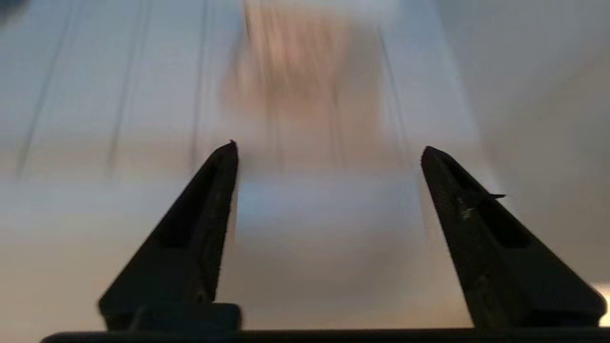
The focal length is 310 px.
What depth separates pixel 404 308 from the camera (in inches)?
7.08

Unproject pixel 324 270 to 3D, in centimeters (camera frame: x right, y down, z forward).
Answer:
(1.0, 5.7, 18.0)

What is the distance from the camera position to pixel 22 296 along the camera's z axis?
153mm

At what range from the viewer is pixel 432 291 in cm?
18.4

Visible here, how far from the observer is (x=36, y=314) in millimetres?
152

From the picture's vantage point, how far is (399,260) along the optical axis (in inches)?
7.36

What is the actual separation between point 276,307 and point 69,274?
0.108 meters

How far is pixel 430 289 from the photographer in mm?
184

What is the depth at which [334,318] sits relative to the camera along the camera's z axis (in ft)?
0.568

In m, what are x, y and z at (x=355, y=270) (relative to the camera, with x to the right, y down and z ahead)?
(0.029, 0.059, 0.184)

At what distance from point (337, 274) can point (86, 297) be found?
13.2cm

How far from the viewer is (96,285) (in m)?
0.160

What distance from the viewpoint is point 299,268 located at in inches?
6.98

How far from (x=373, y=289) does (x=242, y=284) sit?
0.076 meters

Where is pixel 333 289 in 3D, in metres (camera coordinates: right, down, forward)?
(0.015, 0.068, 0.179)

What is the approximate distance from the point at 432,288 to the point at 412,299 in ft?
0.047
